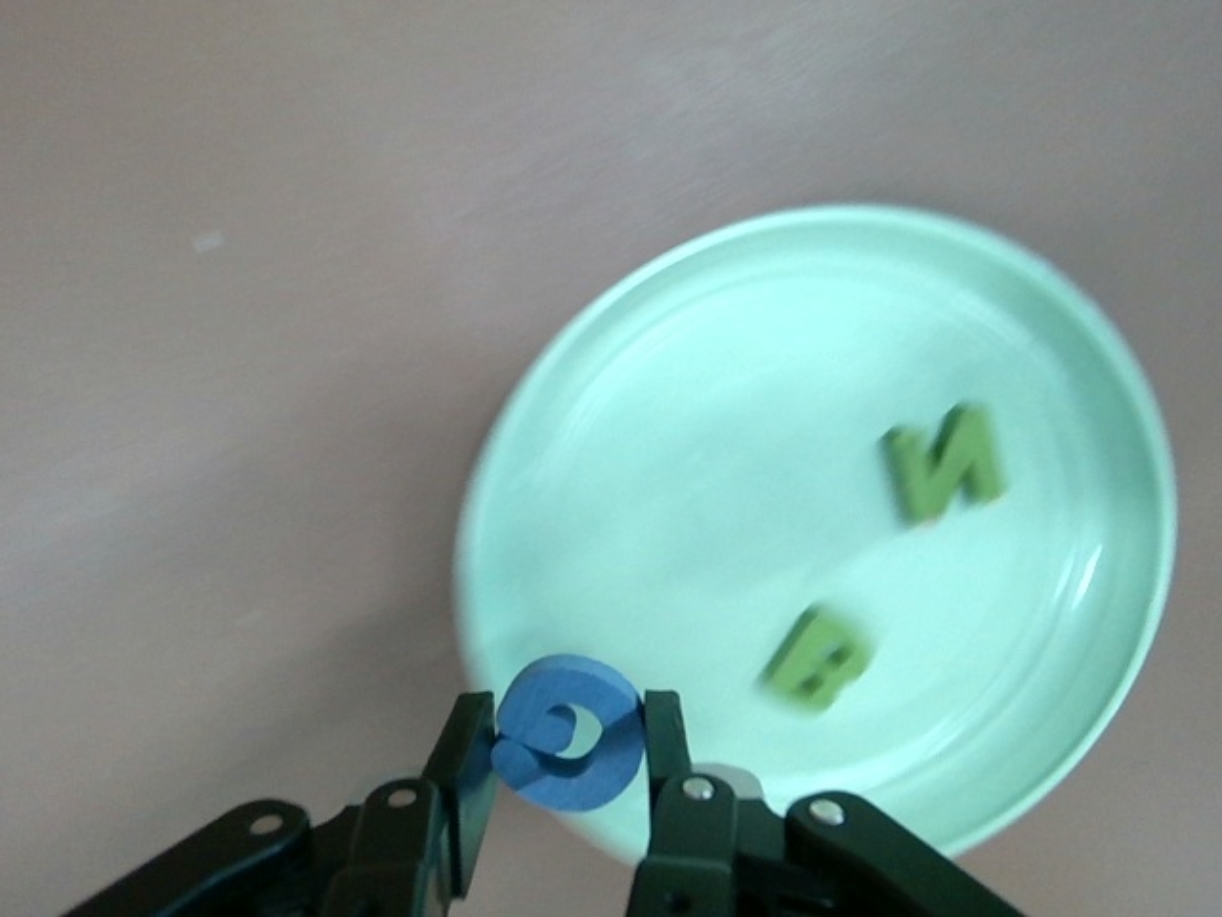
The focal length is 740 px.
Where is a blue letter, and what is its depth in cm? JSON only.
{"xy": [568, 730], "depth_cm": 15.6}
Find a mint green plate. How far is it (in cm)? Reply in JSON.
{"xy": [1070, 365], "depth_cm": 20.3}
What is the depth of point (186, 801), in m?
0.234
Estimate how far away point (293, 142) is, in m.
0.195
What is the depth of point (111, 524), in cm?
21.4
